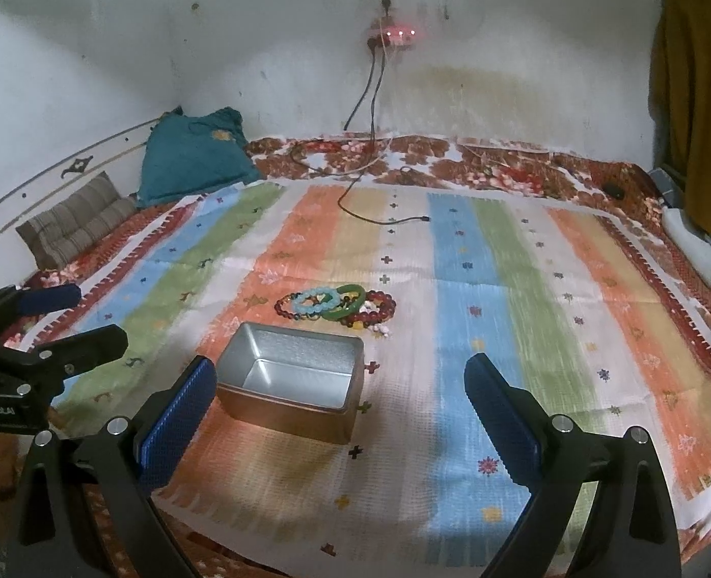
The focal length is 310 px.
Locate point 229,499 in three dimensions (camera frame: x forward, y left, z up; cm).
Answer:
(22.4, 11.3, -19.5)

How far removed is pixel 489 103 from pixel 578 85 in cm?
38.5

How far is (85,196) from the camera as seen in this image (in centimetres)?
65.3

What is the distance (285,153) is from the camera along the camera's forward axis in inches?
40.43

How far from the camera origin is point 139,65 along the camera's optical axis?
2.595 feet

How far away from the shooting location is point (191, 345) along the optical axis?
0.382 m

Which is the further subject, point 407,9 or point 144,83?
point 144,83

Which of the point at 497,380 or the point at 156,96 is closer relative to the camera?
the point at 497,380

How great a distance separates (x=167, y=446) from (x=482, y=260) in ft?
1.821

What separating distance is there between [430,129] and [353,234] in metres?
0.666

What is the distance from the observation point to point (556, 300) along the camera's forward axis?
447 millimetres

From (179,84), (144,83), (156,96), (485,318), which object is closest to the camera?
(485,318)

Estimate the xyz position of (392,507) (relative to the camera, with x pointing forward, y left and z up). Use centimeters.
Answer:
(22.8, -3.5, -19.5)

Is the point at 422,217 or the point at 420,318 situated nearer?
the point at 420,318

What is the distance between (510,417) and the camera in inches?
3.11

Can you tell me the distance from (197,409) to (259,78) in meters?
1.286

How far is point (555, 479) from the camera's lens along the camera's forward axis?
0.051 meters

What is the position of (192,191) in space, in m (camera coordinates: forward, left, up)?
(0.827, 0.495, 0.291)

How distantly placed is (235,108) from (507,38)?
1101 mm

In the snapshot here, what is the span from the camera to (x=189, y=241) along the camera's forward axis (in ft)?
2.041

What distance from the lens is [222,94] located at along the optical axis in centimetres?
104.2

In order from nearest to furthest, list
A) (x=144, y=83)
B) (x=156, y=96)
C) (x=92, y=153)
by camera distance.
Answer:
(x=92, y=153)
(x=144, y=83)
(x=156, y=96)

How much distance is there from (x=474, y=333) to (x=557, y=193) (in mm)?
699
